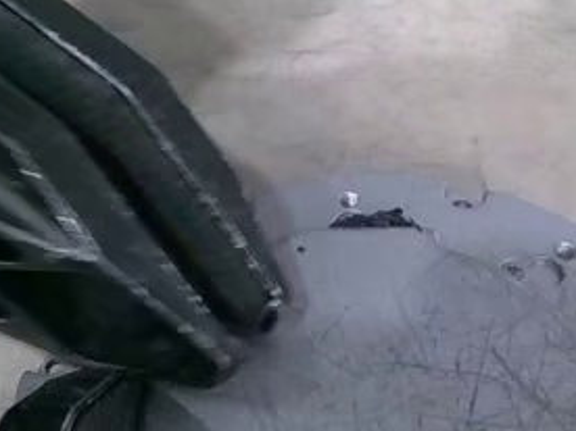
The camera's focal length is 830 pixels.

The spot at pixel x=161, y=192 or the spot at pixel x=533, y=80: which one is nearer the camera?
The spot at pixel x=161, y=192

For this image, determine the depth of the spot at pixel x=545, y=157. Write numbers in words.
One hundred seventy-three millimetres

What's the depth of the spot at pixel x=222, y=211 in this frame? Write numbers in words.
One hundred four millimetres

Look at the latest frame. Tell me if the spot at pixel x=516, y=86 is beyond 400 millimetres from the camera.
No

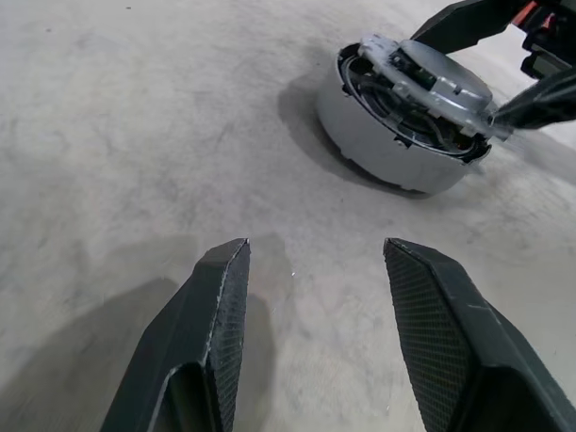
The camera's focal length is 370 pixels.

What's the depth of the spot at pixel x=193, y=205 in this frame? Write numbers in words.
One hundred thirty-four millimetres

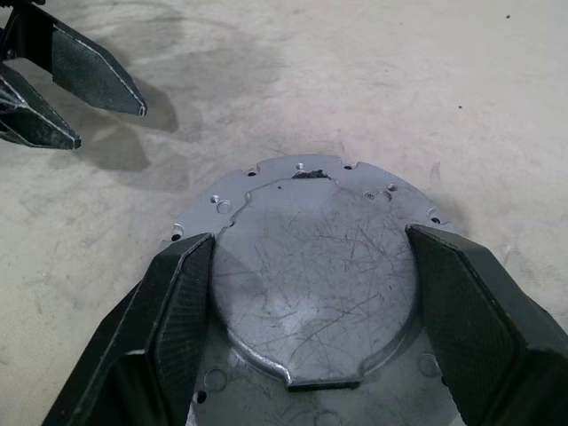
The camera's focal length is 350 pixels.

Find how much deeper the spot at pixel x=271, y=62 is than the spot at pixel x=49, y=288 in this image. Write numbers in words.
Eighty-eight millimetres

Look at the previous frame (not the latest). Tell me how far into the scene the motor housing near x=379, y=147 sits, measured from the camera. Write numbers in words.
One hundred seventy-four millimetres

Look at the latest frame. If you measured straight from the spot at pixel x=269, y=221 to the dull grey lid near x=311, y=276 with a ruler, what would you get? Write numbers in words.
Twenty-two millimetres

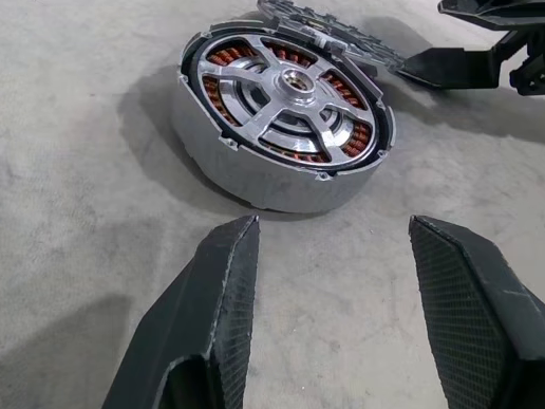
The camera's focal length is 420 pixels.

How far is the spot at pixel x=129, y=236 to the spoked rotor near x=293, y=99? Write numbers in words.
Eighty-three millimetres

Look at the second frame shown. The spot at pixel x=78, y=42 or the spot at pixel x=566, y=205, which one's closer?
The spot at pixel x=78, y=42

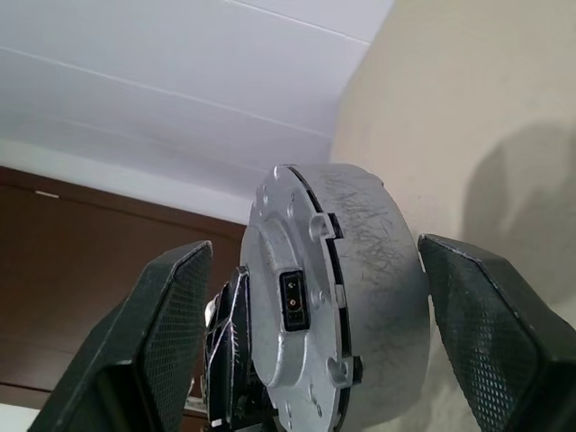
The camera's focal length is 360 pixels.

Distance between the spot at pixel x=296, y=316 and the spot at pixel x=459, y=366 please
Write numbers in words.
Forty millimetres

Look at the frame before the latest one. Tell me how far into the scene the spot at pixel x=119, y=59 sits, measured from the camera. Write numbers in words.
One hundred eighty-five millimetres

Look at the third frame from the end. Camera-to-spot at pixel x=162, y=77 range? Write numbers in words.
Two hundred nineteen millimetres

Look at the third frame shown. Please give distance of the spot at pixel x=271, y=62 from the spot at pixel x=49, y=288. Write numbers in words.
One hundred seventy-five millimetres

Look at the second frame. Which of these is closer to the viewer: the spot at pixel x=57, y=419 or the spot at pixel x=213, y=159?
The spot at pixel x=57, y=419

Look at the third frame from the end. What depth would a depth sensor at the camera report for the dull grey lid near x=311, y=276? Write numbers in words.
Ninety-three millimetres

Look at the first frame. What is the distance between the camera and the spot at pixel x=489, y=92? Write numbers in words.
One hundred eighty-eight millimetres

